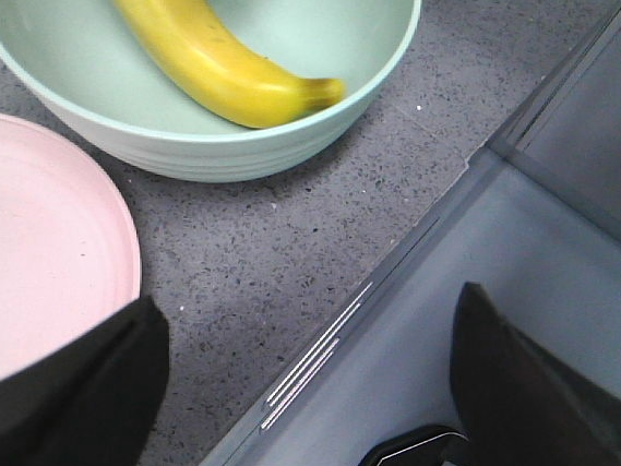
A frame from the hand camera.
Compare the depth of point 357,107 and point 81,2; which is closer to the camera?

point 357,107

Camera-to-point 116,45 range? Round it.

12 inches

how far is point 286,181 from point 116,45 in real life
Round it.

5 inches

Depth estimate for point 6,370, please. Round it.

10 inches

Could you work out the distance between point 81,2 and point 456,1? Round it.

10 inches

Find the depth of point 246,195. Round it.

12 inches

Does point 456,1 fall at a range of less than 6 inches from the camera? Answer yes or no.

no

